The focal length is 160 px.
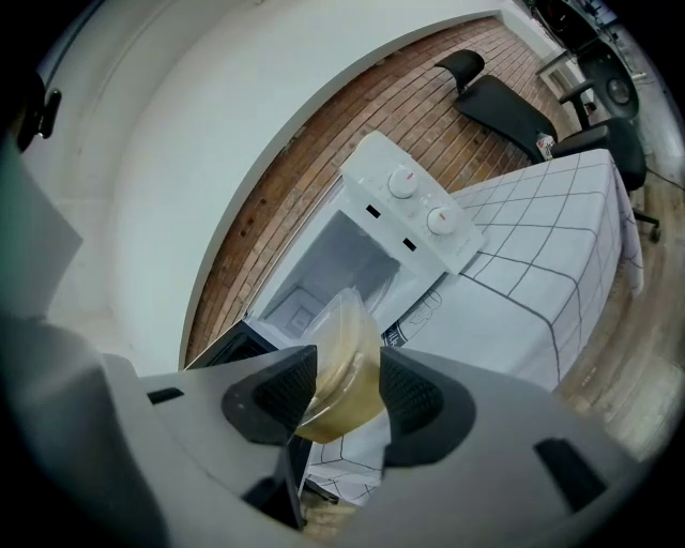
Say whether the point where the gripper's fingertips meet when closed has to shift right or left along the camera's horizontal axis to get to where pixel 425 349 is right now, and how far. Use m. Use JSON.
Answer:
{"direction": "right", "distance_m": 0.122}

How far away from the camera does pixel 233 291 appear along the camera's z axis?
32.48 inches

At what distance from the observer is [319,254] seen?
1.774 feet

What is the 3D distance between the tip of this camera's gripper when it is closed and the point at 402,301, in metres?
0.205

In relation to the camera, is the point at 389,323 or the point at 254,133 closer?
the point at 389,323

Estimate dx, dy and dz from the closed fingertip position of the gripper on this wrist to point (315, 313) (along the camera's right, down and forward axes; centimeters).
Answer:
(-9.9, 9.5, 43.1)

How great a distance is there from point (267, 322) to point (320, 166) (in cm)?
66.7

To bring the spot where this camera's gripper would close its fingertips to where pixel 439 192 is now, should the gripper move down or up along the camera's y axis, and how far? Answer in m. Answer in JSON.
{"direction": "up", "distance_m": 0.164}

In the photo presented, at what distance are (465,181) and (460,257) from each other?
0.678 meters

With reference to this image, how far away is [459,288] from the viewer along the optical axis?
226 mm

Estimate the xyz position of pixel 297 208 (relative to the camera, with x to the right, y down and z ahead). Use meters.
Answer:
(-0.225, -0.284, 0.699)

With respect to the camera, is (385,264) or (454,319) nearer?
(454,319)

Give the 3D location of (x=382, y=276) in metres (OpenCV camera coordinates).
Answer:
(0.097, 0.018, 0.422)

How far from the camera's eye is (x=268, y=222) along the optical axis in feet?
2.367

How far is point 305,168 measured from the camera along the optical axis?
0.655m

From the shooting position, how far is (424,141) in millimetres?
585

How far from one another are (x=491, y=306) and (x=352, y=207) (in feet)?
0.785

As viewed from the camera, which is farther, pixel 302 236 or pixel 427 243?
pixel 302 236

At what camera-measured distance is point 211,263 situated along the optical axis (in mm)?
727

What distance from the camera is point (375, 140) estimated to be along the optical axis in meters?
0.190

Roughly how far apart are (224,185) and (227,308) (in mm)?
709

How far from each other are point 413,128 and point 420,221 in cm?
71.7

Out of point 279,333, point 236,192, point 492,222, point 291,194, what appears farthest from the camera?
point 291,194

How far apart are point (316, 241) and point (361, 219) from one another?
0.083 metres

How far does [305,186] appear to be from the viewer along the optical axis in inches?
26.54

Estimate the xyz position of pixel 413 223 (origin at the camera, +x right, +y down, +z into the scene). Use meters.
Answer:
(0.096, -0.067, 0.216)

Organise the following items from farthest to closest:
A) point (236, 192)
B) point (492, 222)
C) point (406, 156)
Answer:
point (236, 192)
point (492, 222)
point (406, 156)
